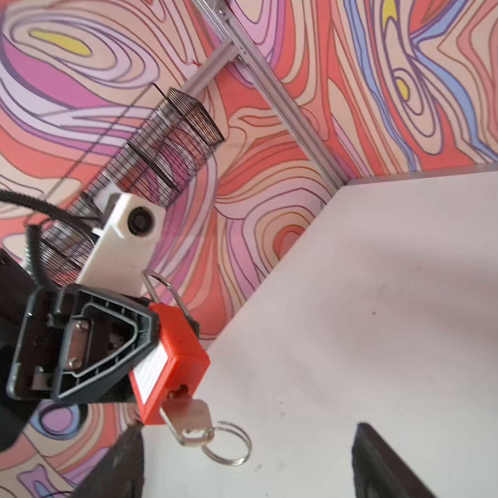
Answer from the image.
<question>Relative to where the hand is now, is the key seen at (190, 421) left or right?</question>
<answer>left</answer>
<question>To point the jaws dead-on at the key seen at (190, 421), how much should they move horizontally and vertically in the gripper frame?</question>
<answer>left by 2.2 centimetres and down by 3.2 centimetres</answer>
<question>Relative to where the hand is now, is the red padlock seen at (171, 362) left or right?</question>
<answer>left</answer>
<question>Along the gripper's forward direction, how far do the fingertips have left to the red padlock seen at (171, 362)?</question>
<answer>4.7 centimetres</answer>
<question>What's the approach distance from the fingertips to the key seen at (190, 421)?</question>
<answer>3.1 centimetres</answer>
